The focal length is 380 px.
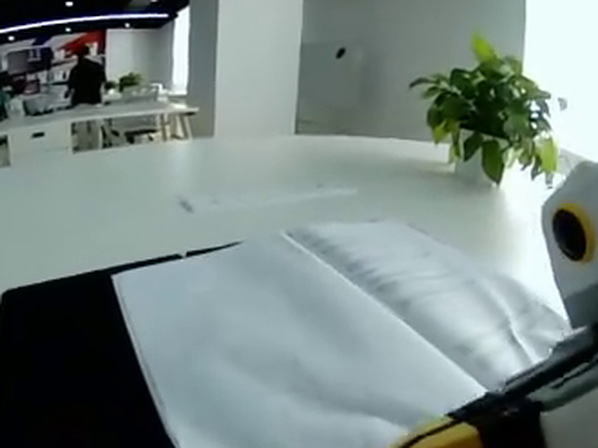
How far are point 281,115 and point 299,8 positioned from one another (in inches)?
37.75

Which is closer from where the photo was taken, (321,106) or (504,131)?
(504,131)

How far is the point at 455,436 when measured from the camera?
97 mm

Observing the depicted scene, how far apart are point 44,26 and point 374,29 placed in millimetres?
5506

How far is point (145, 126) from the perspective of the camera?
372.4 cm

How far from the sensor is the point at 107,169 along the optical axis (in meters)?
0.701

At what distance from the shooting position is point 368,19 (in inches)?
122.49

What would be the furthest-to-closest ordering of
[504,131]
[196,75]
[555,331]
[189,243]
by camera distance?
1. [196,75]
2. [504,131]
3. [189,243]
4. [555,331]

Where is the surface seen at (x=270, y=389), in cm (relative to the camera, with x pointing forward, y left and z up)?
(21.0, 1.5, -9.7)

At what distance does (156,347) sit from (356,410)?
0.454 feet

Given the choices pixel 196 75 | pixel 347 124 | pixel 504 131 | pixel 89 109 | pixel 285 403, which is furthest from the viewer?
pixel 347 124

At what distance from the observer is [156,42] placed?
6078 millimetres

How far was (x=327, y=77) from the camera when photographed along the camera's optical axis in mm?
3471

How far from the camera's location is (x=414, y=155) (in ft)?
3.794

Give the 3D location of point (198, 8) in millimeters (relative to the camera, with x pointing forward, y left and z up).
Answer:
(2736, 749, 1828)

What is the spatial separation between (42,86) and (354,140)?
4.377m

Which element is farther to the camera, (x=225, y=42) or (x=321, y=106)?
(x=321, y=106)

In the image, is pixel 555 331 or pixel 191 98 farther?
pixel 191 98

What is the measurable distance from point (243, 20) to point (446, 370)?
295.0 centimetres

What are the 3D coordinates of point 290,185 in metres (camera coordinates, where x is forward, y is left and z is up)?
(0.646, 0.013, 0.065)

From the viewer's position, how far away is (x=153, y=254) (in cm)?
36.7

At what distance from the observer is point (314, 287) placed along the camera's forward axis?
0.316m

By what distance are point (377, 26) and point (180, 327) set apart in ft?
11.331
